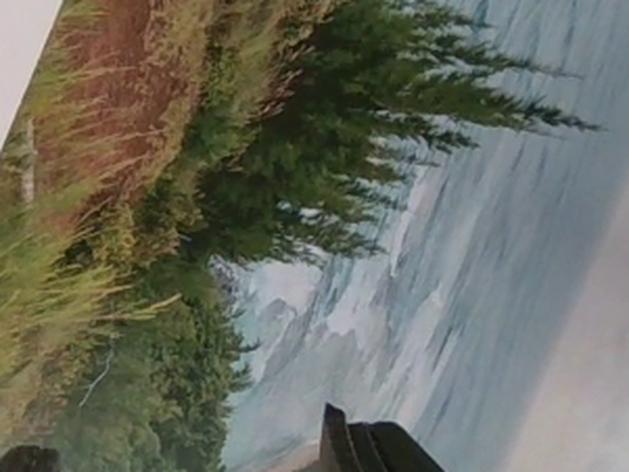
Estimate how far the surface at (57, 239) lies from the surface at (136, 155) in the physical scene. Use centimeters. Round it.
Answer: 3 centimetres
Estimate how far from the lens the surface at (136, 155) is. Use centimeters. Round it.
Answer: 20 centimetres
what is distance of the surface at (82, 324) to the camera
Use centimeters. Round it.
Answer: 19 centimetres
